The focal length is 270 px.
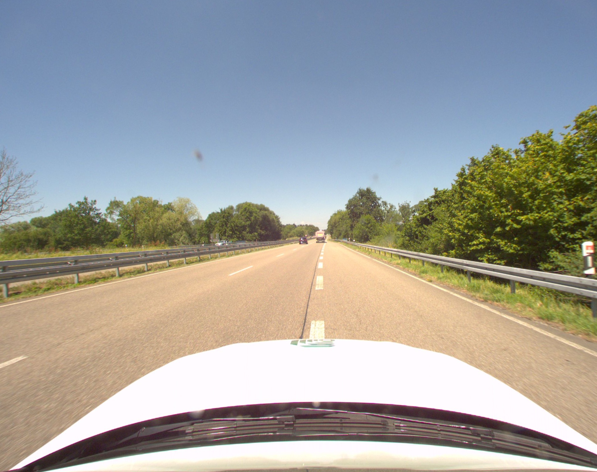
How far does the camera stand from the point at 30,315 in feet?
19.0

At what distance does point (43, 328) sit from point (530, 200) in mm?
13848

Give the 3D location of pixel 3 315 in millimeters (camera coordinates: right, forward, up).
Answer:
(-6179, 5992, -1649)

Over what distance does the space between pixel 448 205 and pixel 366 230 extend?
3698 cm

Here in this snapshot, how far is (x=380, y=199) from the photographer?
59.3 meters

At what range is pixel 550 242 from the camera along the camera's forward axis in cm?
775

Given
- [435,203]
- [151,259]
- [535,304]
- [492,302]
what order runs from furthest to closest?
[435,203]
[151,259]
[492,302]
[535,304]

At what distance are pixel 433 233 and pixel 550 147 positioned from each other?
6.54 meters

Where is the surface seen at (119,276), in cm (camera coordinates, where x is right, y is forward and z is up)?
(-773, 1221, -175)

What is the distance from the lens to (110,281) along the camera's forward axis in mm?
10549

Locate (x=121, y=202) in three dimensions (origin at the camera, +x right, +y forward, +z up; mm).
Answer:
(-31254, 49757, 5793)

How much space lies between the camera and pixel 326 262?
16918mm

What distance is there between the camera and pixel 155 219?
52.9 m

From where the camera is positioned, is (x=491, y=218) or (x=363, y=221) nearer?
(x=491, y=218)

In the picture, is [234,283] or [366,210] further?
[366,210]

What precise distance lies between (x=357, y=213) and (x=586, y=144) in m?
48.6

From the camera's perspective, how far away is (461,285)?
771 centimetres

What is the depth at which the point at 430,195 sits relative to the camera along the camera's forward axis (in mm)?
18361

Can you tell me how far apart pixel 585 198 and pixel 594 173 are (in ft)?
2.59

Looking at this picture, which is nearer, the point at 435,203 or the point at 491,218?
the point at 491,218

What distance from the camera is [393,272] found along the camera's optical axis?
11.5m

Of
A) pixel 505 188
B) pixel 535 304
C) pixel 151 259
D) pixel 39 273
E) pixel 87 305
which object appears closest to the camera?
pixel 535 304

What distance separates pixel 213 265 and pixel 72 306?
940 centimetres
